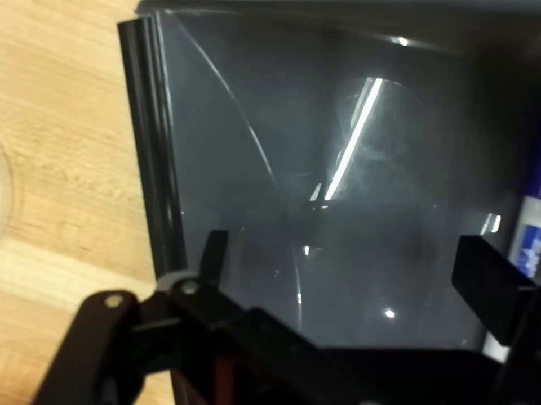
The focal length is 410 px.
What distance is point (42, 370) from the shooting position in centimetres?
19.8

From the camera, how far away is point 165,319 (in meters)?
0.108

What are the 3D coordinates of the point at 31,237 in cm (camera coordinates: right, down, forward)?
(-10.4, 1.5, 18.0)

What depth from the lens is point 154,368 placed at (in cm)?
11.2

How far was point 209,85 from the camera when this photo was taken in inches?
6.32

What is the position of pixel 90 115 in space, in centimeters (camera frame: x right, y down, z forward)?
(-7.3, -3.5, 16.7)

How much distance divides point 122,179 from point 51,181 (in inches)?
1.17

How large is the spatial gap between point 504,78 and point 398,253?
0.083 metres

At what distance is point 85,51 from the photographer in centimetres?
16.0

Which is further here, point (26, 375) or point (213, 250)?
point (26, 375)

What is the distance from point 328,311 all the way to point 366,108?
0.300ft

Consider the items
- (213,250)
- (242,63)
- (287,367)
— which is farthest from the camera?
(242,63)

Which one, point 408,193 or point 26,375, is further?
point 26,375

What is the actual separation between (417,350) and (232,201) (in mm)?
99

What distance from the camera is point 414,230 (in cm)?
18.1

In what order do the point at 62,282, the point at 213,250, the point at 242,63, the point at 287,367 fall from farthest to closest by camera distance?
1. the point at 62,282
2. the point at 242,63
3. the point at 213,250
4. the point at 287,367

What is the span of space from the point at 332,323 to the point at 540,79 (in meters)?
0.134

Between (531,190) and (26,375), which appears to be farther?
(26,375)

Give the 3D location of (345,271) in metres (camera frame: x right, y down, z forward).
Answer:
(0.033, 0.031, 0.184)

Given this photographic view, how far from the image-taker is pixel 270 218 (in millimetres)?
176

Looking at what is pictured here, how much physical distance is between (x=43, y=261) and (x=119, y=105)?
0.078m

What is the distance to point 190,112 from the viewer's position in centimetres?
16.3

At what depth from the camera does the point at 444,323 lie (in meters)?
0.193
